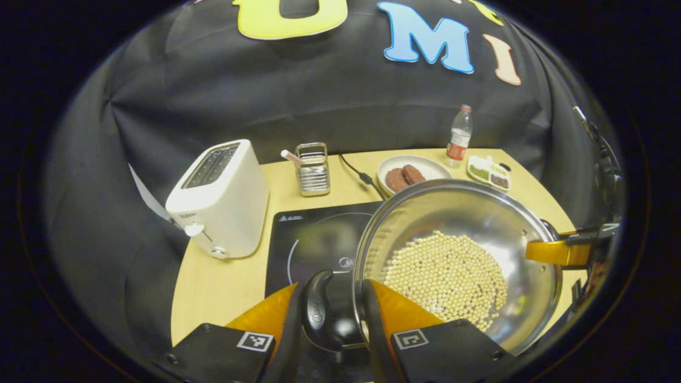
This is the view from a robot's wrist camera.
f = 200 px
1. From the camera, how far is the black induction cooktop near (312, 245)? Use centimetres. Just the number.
31.7
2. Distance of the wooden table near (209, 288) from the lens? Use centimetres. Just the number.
28.5
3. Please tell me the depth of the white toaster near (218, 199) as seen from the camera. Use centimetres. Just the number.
25.3
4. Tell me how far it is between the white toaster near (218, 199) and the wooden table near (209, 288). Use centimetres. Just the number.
23.0
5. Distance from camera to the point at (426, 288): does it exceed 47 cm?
No
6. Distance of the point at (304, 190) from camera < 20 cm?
No
